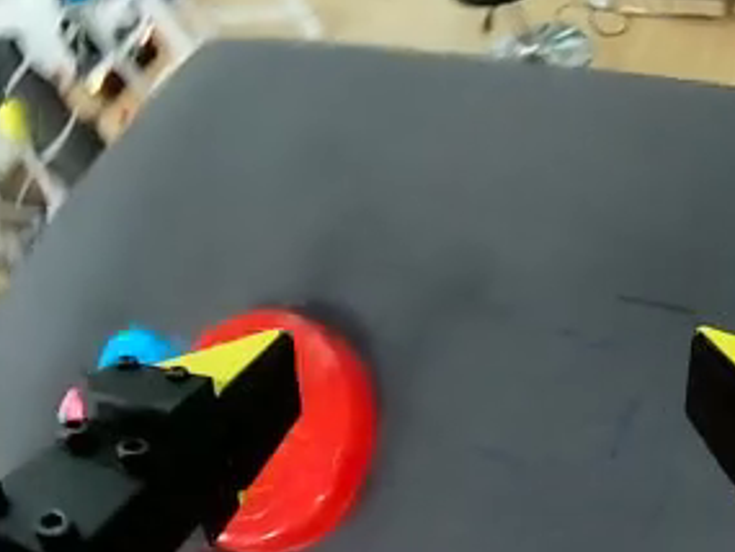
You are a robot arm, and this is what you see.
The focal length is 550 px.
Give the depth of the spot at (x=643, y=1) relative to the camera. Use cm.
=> 135.1
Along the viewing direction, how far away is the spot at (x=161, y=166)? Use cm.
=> 65.6
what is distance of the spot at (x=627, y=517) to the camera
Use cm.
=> 23.2
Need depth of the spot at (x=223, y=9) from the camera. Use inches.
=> 117.9
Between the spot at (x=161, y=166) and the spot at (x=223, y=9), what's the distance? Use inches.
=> 111.2
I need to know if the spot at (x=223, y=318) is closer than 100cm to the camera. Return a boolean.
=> True
